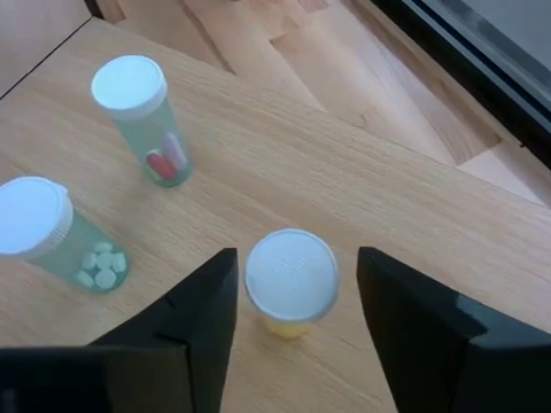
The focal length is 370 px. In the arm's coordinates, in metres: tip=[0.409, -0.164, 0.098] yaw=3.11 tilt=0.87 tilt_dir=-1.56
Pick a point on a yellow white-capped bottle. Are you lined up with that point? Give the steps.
Yellow white-capped bottle: pixel (292, 281)
Going straight down, the gripper lands at: (306, 265)
Offset right in the image ≈ -0.005 m
Offset up in the image ≈ -0.007 m
Image right, in the arm's axes = (cos(yaw), sin(yaw)) = (cos(3.11), sin(3.11)) = (-1.000, 0.032)
Image up, in the arm's axes = (-sin(yaw), cos(yaw)) = (-0.032, -1.000)
Move = offset right × image right + offset up × image up = -0.005 × (-1.000, 0.032) + (-0.007) × (-0.032, -1.000) = (0.005, 0.007) m
Target = tip + move = (0.409, -0.164) + (0.005, 0.007) = (0.414, -0.157) m
Distance to move = √(0.005² + 0.007²) = 0.009 m
Lined up (within 0.02 m)? 0.009 < 0.02, so yes
